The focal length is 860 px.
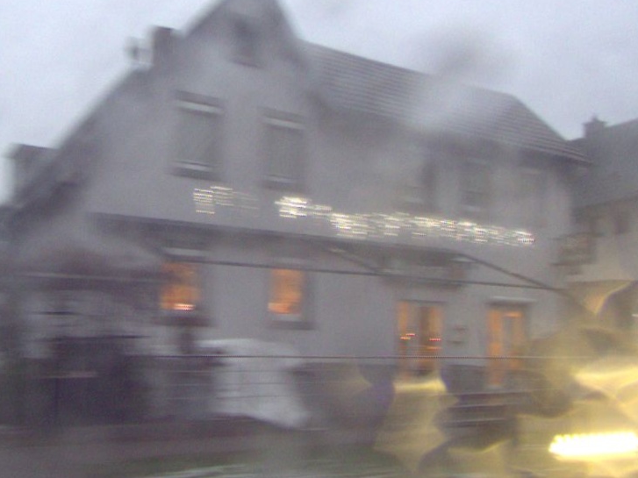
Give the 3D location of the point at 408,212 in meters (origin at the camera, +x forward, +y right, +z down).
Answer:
(21.61, 2.03, -0.57)

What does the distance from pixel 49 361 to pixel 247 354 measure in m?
3.78

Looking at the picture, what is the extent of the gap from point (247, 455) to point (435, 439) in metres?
3.27

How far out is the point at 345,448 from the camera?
35.1ft

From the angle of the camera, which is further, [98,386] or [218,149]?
[218,149]

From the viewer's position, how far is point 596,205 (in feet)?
121

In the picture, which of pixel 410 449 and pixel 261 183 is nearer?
pixel 410 449

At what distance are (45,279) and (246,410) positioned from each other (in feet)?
13.4

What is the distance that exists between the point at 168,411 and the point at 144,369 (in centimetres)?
135

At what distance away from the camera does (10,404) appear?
13318mm

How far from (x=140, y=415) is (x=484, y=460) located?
17.2ft

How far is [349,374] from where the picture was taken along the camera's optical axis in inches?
785

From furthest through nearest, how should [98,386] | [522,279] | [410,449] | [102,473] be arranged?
[522,279] > [98,386] > [410,449] > [102,473]

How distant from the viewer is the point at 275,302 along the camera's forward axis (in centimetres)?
2292

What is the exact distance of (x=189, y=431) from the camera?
40.9ft

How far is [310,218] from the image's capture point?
64.0ft

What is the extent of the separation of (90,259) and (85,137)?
3806 millimetres

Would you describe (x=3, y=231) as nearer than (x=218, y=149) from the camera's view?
No

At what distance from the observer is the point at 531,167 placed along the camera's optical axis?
25.2m

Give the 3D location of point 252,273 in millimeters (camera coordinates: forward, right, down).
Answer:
(18328, -1417, 692)

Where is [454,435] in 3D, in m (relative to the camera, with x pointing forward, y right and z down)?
(12.47, 1.84, 2.64)

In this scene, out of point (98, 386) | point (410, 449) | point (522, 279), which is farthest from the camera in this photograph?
point (522, 279)

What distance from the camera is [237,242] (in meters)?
18.1
